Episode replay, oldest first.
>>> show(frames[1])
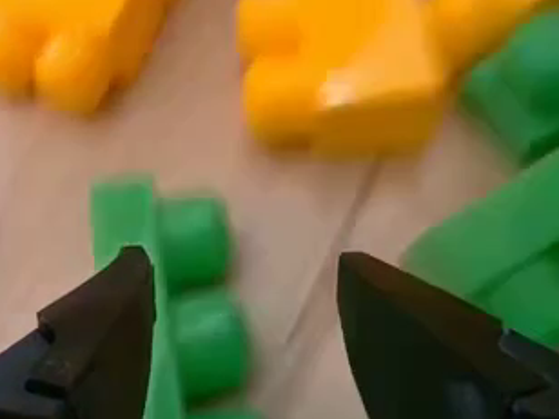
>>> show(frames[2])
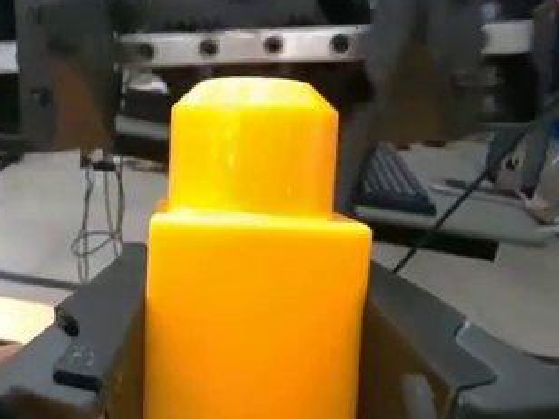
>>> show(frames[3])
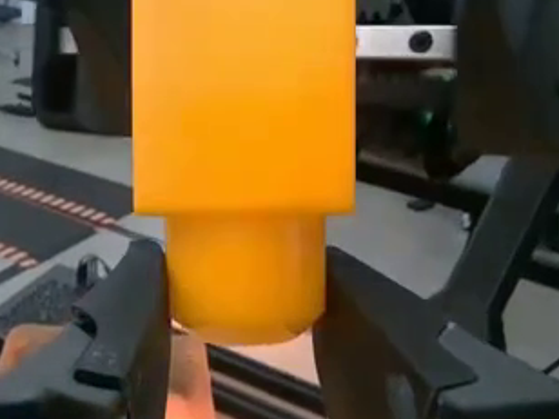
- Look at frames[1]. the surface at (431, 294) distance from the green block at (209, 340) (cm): 7.9
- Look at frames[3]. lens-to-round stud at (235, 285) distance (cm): 8.4
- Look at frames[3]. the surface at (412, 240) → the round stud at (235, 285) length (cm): 308.9
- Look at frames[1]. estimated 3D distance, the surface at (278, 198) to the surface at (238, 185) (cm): 1.4
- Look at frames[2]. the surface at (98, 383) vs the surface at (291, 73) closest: surface at (98, 383)
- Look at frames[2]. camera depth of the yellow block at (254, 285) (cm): 7.9
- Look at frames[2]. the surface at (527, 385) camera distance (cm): 6.6
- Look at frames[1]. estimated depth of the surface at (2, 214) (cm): 19.9
